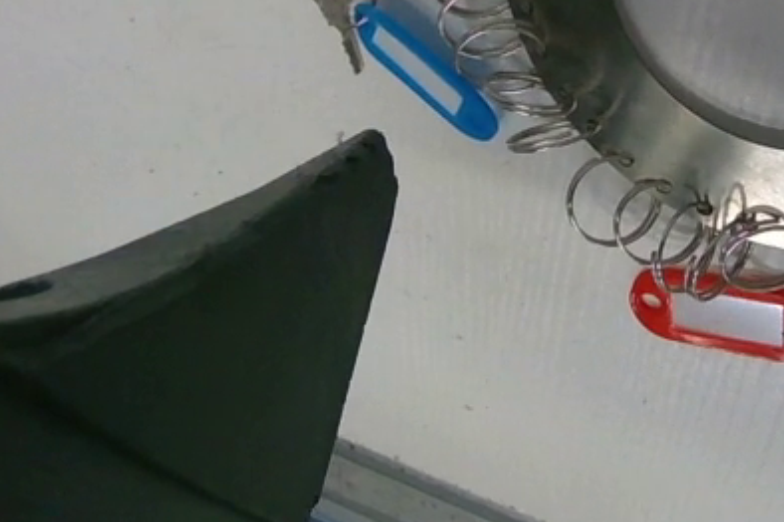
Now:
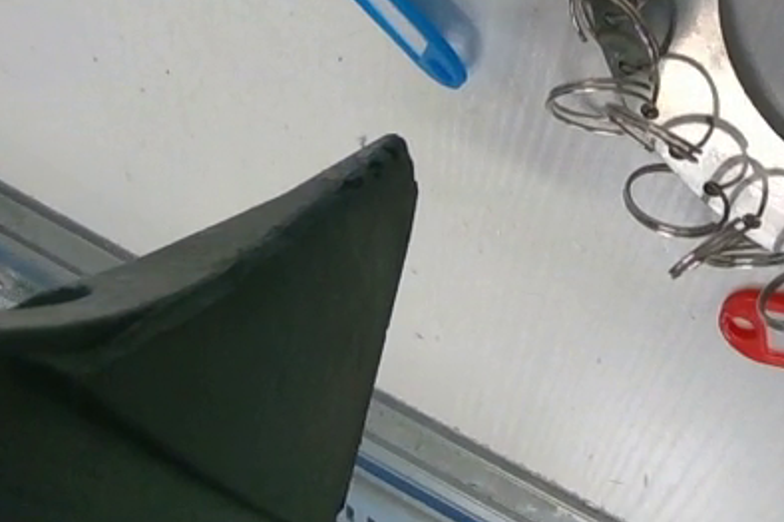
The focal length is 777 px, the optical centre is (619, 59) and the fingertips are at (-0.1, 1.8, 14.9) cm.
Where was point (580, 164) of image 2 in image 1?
[605, 201]
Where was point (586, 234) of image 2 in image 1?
[617, 269]
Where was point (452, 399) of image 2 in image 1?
[506, 471]
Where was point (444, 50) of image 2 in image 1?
[478, 104]
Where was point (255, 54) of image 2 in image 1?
[303, 141]
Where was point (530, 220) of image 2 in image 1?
[566, 264]
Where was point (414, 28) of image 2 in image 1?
[450, 88]
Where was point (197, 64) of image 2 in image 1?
[248, 160]
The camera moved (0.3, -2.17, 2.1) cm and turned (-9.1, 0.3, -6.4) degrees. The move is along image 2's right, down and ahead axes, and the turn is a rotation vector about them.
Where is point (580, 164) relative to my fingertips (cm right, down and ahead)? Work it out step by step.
In image 1: (605, 201)
Lens distortion: small
Without the rotation = (605, 201) rotated by (9.1, -0.3, 6.4) degrees = (593, 74)
Disparity in y = 74 − 164 = -90 px
Pixels from centre = 74 − 59 = 15 px
Depth = (focal length × move down − pixels from centre × move ahead) / disparity = (777 × (-2.17) − 15 × 2.1) / (-90) = (-1686.09 − 31.5) / (-90) = -1717.59 / (-90) = 19.1 cm
Right of the camera = (x − centre x) × depth / focal length = (580 − 619) × 19.1 / 777 = -1.0 cm
Down from the camera = (y − centre y) × depth / focal length = (164 − 59) × 19.1 / 777 = 2.6 cm
From the fingertips = (right, down, depth) − fingertips = (-1.0, 2.6, 19.1) − (-0.1, 1.8, 14.9) = (-0.9, 0.8, 4.2) cm
Between the fingers? no
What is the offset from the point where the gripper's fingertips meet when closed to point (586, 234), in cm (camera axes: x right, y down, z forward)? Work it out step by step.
In image 1: (617, 269)
Lens distortion: small
Without the rotation = (617, 269) rotated by (9.1, -0.3, 6.4) degrees = (597, 140)
Disparity in y = 140 − 234 = -94 px
Pixels from centre = 140 − 59 = 81 px
Depth = (focal length × move down − pixels from centre × move ahead) / disparity = (777 × (-2.17) − 81 × 2.1) / (-94) = (-1686.09 − 170.1) / (-94) = -1856.19 / (-94) = 19.7 cm
Right of the camera = (x − centre x) × depth / focal length = (586 − 619) × 19.7 / 777 = -0.8 cm
Down from the camera = (y − centre y) × depth / focal length = (234 − 59) × 19.7 / 777 = 4.4 cm
From the fingertips = (right, down, depth) − fingertips = (-0.8, 4.4, 19.7) − (-0.1, 1.8, 14.9) = (-0.7, 2.6, 4.8) cm
Between the fingers? no
